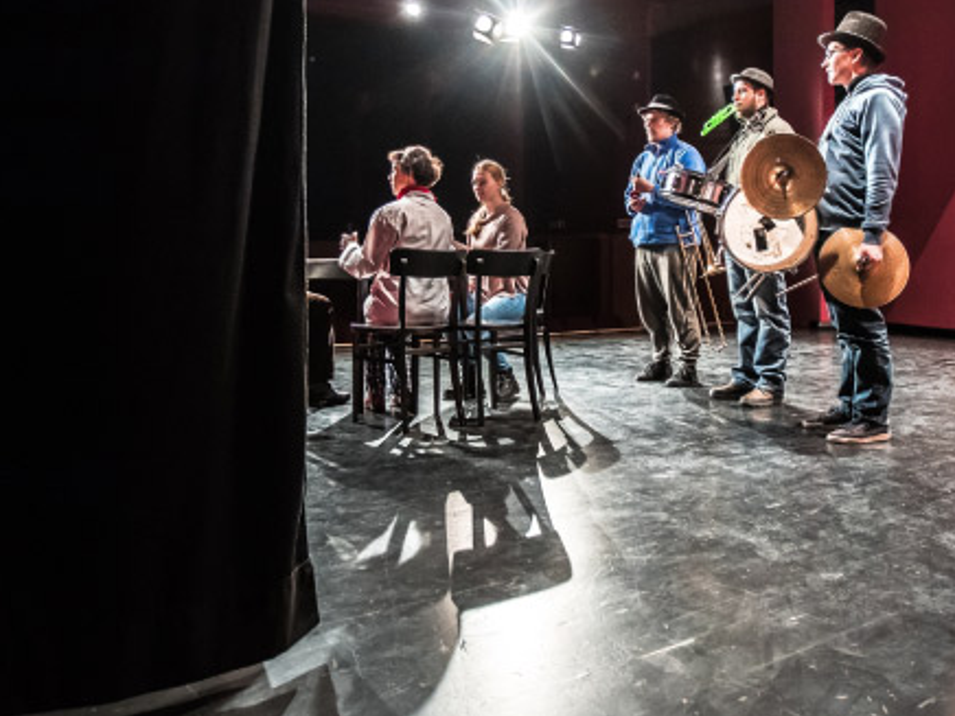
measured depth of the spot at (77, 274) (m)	2.16
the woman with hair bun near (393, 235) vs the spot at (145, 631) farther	woman with hair bun near (393, 235)
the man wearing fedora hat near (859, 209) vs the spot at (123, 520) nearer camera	spot at (123, 520)
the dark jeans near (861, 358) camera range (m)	4.41
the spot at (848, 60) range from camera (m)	4.38
